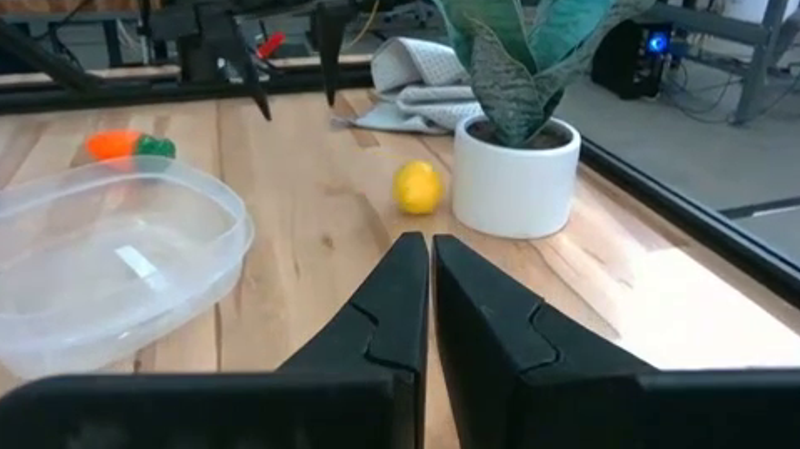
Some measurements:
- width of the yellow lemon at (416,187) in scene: 4 cm
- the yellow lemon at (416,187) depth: 44 cm
